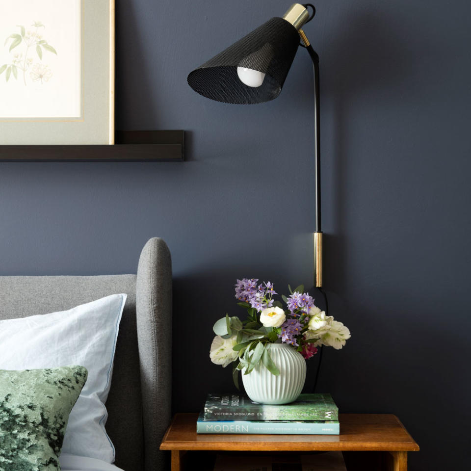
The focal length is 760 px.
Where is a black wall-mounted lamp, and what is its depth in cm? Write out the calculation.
Location: (266, 82)
Edges: (250, 33), (321, 284)
Size in the image = sqrt((321 - 250)^2 + (284 - 33)^2) = 261 px
Actual size ≈ 51.4 cm
Distance = focal length * actual size / size in the image = 760 * 51.4 / 261 = 149.7 cm
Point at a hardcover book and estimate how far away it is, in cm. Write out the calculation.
Location: (268, 427)
Edges: (196, 426), (339, 428)
Size in the image = sqrt((339 - 196)^2 + (428 - 426)^2) = 143 px
Actual size ≈ 26.8 cm
Distance = focal length * actual size / size in the image = 760 * 26.8 / 143 = 142.4 cm
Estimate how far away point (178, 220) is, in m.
1.650
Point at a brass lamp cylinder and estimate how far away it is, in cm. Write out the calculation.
Location: (318, 259)
Edges: (318, 232), (318, 287)
Size in the image = 287 - 232 = 55 px
Actual size ≈ 11.7 cm
Distance = focal length * actual size / size in the image = 760 * 11.7 / 55 = 161.7 cm
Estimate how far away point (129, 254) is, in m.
1.648
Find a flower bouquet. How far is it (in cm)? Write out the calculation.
Location: (272, 330)
Edges: (212, 341), (341, 322)
Size in the image = sqrt((341 - 212)^2 + (341 - 322)^2) = 130 px
Actual size ≈ 25.4 cm
Distance = focal length * actual size / size in the image = 760 * 25.4 / 130 = 148.5 cm
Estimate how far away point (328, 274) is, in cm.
163.7
